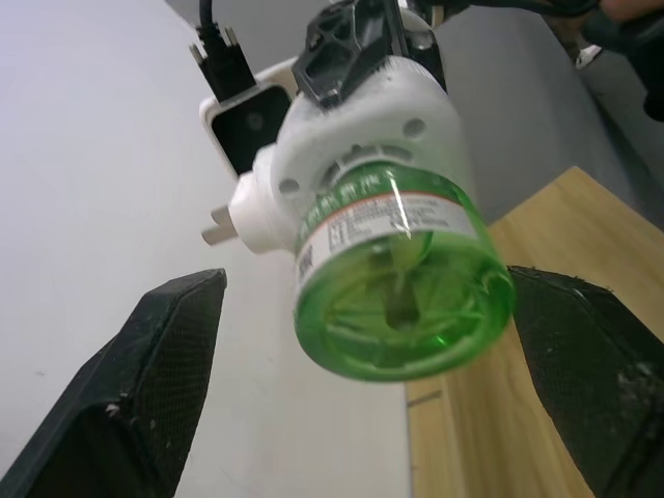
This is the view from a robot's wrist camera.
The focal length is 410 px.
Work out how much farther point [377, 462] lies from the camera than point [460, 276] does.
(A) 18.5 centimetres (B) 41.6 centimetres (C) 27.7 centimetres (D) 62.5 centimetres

C

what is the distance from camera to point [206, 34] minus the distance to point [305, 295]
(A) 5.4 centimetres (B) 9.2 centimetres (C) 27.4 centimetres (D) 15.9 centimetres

B

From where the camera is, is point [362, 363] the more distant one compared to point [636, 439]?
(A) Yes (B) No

A

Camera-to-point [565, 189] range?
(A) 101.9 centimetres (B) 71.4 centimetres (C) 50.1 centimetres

C

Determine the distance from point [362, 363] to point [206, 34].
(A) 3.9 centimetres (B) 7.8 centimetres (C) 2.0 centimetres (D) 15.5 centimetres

D

